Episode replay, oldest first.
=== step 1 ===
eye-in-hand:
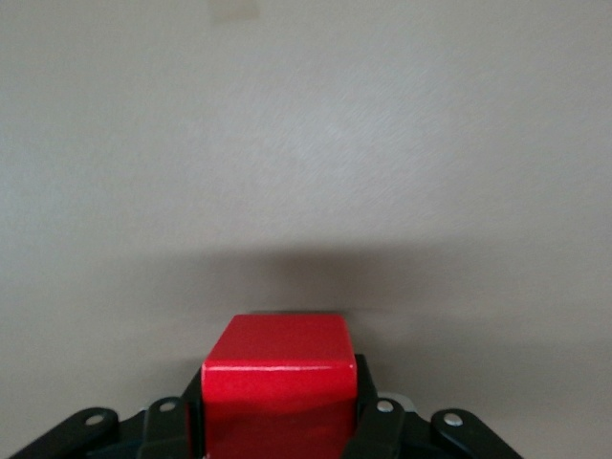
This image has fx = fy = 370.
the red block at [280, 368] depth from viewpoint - 117 millimeters
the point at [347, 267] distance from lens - 169 millimeters
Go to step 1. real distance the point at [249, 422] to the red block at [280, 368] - 20 millimeters
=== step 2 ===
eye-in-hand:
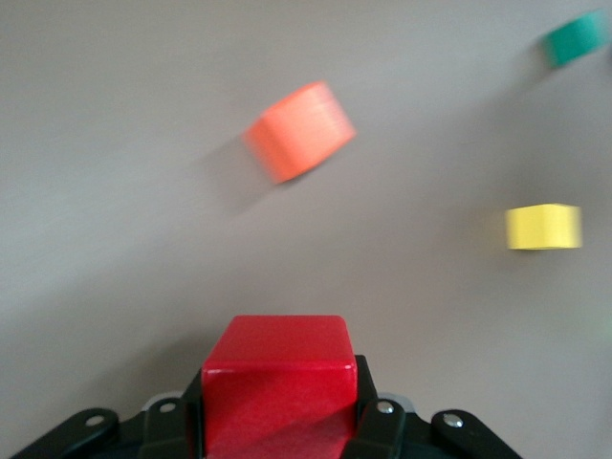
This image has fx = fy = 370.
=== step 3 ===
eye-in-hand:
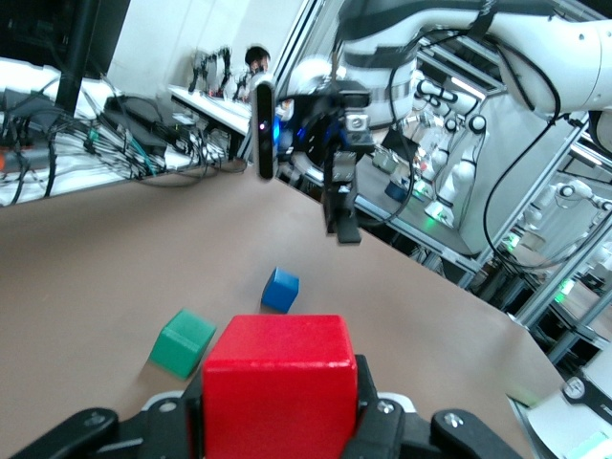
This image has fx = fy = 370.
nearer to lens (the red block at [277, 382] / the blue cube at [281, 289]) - the red block
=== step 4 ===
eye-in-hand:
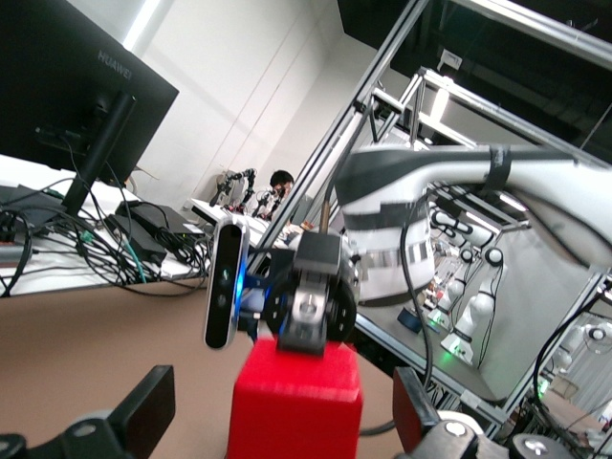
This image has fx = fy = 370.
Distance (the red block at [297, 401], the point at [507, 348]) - 2252 millimeters
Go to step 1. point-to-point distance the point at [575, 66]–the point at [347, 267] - 131 millimeters
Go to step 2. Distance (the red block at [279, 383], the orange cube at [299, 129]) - 187 millimeters
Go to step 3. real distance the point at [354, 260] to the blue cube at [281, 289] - 458 millimeters
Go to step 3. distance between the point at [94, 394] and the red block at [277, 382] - 334 millimeters
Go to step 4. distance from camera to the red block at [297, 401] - 209 millimeters
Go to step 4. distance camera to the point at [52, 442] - 104 millimeters
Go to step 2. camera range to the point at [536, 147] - 476 millimeters
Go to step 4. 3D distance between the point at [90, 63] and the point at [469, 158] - 777 millimeters
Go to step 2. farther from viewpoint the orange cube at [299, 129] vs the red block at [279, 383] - the orange cube
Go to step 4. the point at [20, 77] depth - 669 millimeters
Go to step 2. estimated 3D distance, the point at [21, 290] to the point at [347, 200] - 238 millimeters
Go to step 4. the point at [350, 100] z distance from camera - 1245 millimeters
